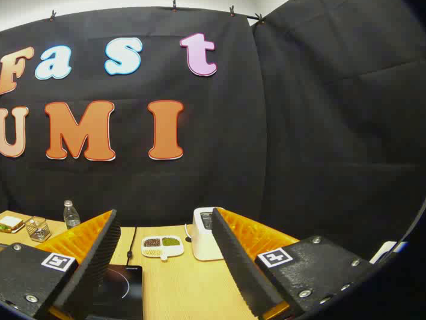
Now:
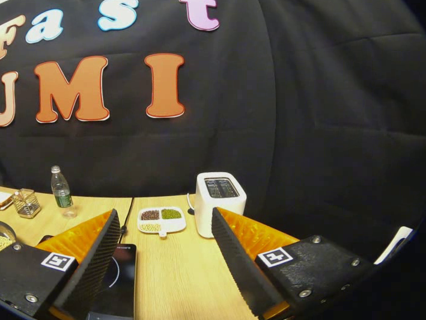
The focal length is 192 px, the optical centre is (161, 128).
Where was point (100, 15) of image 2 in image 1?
[107, 57]
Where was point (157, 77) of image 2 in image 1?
[158, 123]
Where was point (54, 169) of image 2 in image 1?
[67, 203]
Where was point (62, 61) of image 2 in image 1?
[71, 102]
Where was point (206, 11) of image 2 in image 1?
[205, 55]
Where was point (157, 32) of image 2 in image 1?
[159, 78]
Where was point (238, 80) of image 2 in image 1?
[232, 123]
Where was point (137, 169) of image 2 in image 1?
[140, 203]
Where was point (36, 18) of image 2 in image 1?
[45, 53]
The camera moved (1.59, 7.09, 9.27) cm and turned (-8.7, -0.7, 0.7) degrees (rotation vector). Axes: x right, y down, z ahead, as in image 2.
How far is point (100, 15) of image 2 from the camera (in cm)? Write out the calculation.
Match in image 1: (107, 57)
Lens distortion: too large to triangulate
Depth by eye ≈ 70.9 cm
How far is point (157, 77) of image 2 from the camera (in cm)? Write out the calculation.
Match in image 1: (158, 123)
Lens distortion: too large to triangulate
Depth by eye ≈ 74.1 cm
